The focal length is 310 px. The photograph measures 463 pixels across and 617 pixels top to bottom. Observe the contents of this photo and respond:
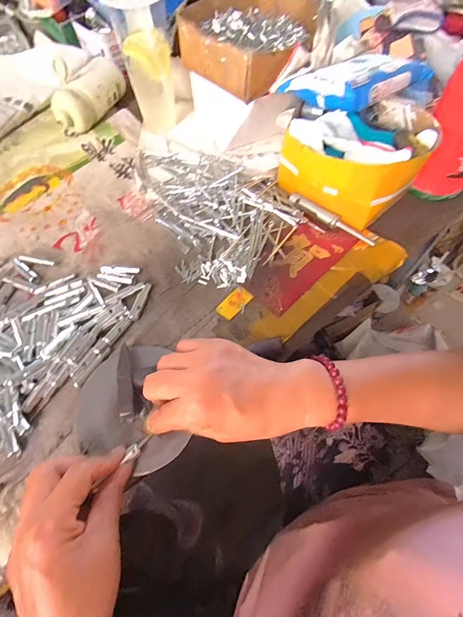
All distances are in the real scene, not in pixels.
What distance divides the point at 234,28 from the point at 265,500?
934 mm

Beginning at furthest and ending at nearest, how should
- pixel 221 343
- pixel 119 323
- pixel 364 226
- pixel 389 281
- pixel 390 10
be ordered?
1. pixel 389 281
2. pixel 390 10
3. pixel 364 226
4. pixel 119 323
5. pixel 221 343

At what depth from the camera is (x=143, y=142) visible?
541 millimetres

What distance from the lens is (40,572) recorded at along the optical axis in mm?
205

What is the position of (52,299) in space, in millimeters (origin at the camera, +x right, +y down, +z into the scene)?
(-225, -11, 390)

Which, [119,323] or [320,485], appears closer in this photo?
[119,323]

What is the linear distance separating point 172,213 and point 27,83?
0.437 m

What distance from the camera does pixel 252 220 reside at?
0.435 m

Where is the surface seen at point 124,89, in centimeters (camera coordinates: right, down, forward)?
(-20.3, -41.4, 58.8)

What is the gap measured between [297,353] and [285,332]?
11.8cm

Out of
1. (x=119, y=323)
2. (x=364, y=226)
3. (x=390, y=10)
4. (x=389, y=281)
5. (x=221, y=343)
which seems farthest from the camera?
(x=389, y=281)

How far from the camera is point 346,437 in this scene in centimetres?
43.3

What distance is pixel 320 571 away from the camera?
0.333 metres

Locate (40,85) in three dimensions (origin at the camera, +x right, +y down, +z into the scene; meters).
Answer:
(-0.366, -0.428, 0.595)

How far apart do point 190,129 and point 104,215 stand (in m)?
0.240

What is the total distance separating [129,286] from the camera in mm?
398

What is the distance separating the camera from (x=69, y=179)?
1.675 feet

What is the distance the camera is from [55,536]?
0.216 m

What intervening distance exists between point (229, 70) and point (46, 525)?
1.730 feet

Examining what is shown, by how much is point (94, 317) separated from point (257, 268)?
0.688 ft

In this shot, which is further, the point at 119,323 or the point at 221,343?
the point at 119,323

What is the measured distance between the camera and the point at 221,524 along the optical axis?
0.731 m

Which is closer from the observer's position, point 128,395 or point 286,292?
point 128,395
